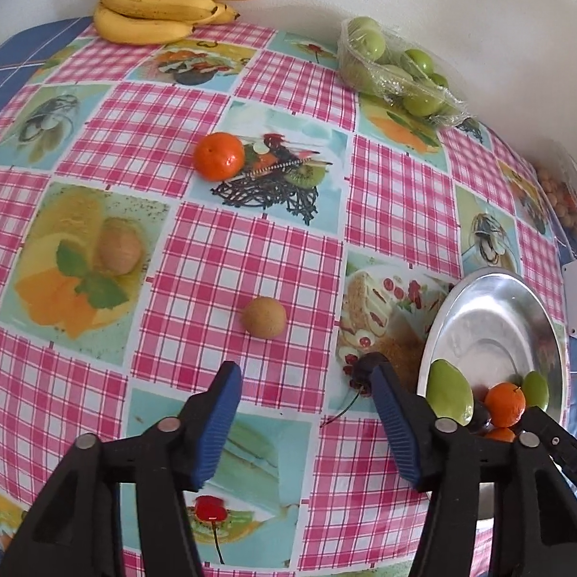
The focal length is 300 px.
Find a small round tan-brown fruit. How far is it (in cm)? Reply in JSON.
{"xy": [262, 316], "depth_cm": 16.9}
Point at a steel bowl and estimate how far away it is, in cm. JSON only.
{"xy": [493, 329], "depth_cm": 24.8}
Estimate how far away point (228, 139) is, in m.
0.183
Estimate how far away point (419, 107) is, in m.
0.292
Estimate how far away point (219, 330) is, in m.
0.178
